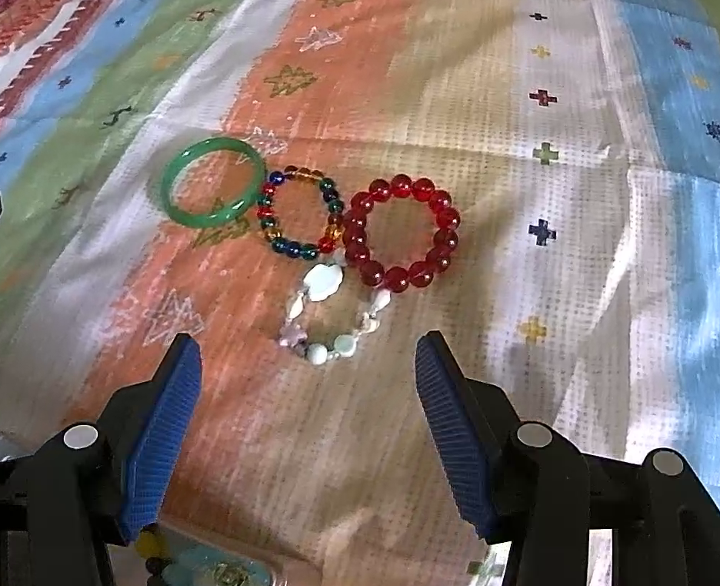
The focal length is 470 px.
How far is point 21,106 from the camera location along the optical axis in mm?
390

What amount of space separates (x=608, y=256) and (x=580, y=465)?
194 mm

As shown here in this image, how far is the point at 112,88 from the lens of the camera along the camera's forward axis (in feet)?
1.211

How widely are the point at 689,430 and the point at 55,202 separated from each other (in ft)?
1.444

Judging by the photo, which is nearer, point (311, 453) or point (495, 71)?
point (311, 453)

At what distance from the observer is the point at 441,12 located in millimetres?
358

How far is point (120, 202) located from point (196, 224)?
70 mm

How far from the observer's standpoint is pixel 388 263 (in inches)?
10.05

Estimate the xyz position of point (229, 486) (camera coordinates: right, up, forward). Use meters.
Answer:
(-0.059, -0.093, 0.206)

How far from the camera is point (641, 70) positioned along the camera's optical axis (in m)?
0.298

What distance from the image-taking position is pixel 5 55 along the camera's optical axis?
466 mm

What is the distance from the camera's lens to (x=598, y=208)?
9.77 inches

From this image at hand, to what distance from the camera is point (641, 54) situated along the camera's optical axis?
1.005 ft

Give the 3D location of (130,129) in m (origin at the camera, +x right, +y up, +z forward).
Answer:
(-0.185, 0.129, 0.333)

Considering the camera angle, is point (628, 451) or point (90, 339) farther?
point (90, 339)

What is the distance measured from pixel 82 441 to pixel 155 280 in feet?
0.687

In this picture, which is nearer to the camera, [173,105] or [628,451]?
[628,451]

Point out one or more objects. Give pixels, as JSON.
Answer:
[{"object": "pale shell bracelet", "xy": [330, 316]}, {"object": "yellow-and-black bracelet", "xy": [155, 567]}, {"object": "multicoloured bead bracelet", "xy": [301, 212]}, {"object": "red bead bracelet", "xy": [402, 232]}, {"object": "green bangle", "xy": [211, 182]}]
